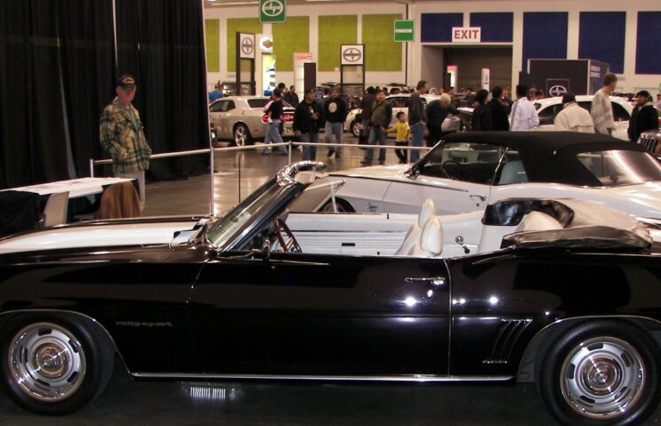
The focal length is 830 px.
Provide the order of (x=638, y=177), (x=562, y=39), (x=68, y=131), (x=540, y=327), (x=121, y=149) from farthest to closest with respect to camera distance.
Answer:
(x=562, y=39) → (x=68, y=131) → (x=121, y=149) → (x=638, y=177) → (x=540, y=327)

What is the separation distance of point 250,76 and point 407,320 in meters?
30.3

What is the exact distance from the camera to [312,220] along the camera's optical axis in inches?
226

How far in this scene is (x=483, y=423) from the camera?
4.53 m

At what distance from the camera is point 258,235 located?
4614 millimetres

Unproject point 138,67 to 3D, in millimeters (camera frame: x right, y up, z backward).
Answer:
(-3593, 2729, -15592)

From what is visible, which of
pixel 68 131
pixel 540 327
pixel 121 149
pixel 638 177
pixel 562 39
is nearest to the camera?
pixel 540 327

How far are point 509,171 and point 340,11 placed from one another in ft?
110

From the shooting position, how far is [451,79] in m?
39.0

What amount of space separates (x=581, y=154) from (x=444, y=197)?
52.1 inches

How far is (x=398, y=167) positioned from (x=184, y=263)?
488cm

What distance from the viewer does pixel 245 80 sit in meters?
36.1

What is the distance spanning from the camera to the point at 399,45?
39.5 m

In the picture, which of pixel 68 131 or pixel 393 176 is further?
pixel 68 131

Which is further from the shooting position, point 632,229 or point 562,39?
point 562,39

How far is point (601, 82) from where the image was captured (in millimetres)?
26406

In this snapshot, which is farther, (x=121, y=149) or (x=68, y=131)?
(x=68, y=131)

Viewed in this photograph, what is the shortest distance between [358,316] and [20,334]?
1838 millimetres

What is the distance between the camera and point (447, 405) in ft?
15.7

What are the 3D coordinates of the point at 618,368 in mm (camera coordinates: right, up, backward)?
(1513, -817, -4339)

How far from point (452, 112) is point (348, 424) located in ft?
42.6

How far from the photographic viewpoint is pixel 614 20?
3559cm

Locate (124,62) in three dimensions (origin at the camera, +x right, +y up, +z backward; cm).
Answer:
(-376, 275, -1524)
